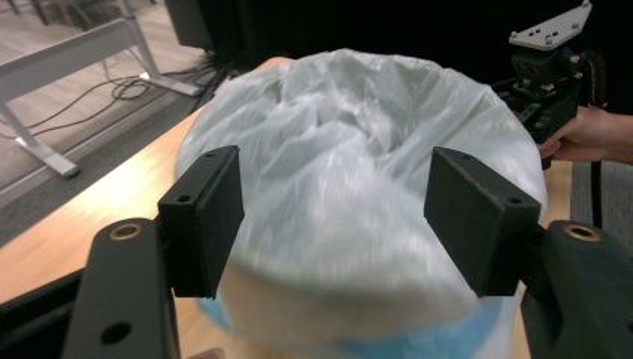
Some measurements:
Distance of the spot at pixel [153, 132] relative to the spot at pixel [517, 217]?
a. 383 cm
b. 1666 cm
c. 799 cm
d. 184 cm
d. 184 cm
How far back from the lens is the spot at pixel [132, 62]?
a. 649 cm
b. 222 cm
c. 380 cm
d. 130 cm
b. 222 cm
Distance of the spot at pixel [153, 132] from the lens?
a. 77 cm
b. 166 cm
b. 166 cm
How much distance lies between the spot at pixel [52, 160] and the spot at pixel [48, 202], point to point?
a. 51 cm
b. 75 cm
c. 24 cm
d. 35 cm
c. 24 cm
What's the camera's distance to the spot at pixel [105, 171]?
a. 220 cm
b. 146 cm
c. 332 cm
b. 146 cm
